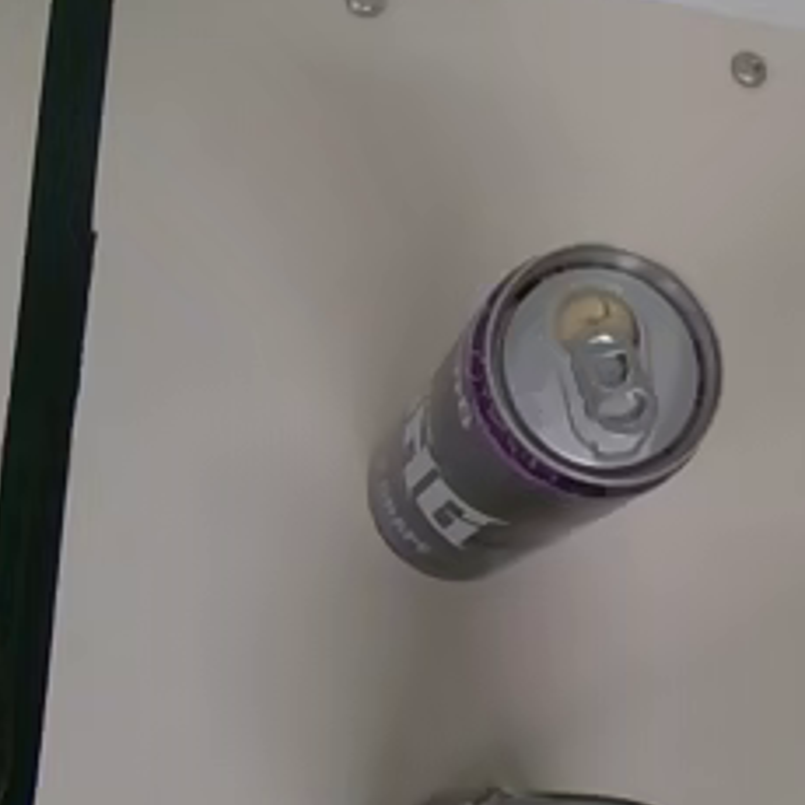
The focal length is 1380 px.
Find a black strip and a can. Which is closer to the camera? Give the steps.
Black strip: at (61, 225), depth ≈ 41.8 cm
Can: at (575, 393), depth ≈ 29.6 cm
Compare the depths: 29.6 < 41.8
Closer to the camera: can
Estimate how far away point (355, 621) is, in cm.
42.2
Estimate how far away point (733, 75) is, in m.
0.497
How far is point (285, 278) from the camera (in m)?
0.436
